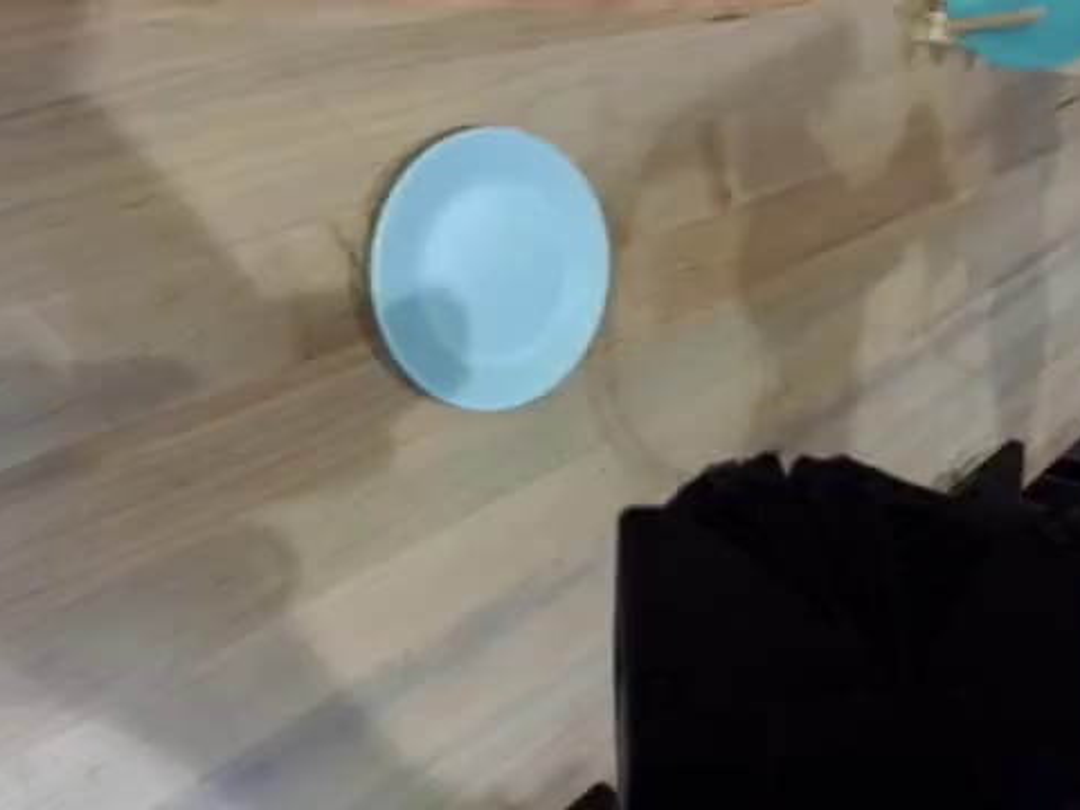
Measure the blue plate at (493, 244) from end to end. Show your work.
Physical span ≈ 11.3 cm
Endpoints: (489, 129), (489, 410)
Span in the image = 410 − 129 = 281 px
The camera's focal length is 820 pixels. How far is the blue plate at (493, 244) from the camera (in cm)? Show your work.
Depth = focal length × physical span / span in the image = 820 × 11.3 / 281 = 33.0 cm
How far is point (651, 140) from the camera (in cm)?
38.3
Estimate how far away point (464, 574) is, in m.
0.37
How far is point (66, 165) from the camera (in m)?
0.24
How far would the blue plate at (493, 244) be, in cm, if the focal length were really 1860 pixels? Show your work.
Depth = focal length × physical span / span in the image = 1860 × 11.3 / 281 = 74.8 cm
